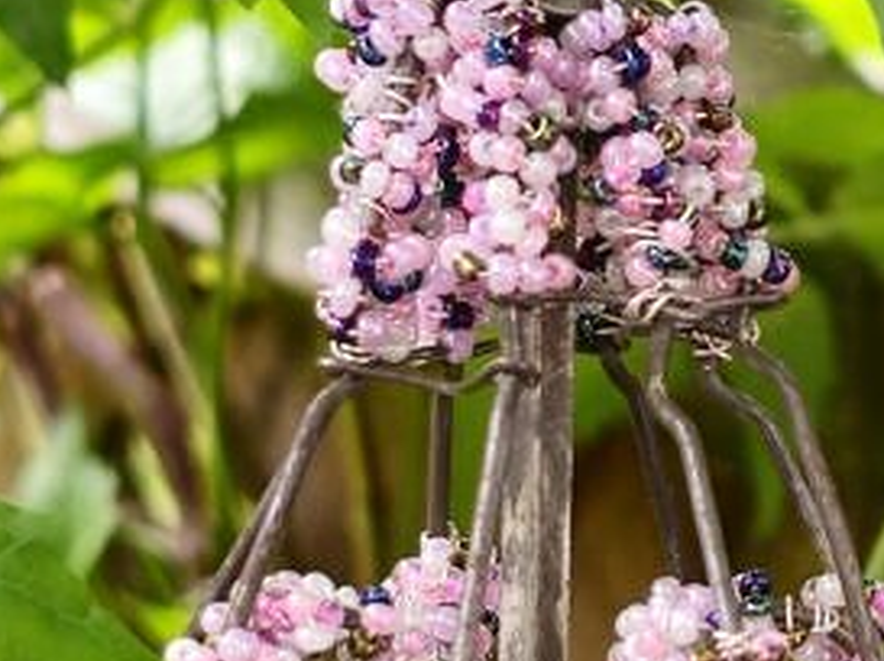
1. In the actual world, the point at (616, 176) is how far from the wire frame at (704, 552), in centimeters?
4.2
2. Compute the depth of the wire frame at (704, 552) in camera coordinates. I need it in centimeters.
41.2
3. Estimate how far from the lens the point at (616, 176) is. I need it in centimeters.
42.4
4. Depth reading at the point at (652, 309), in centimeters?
42.5
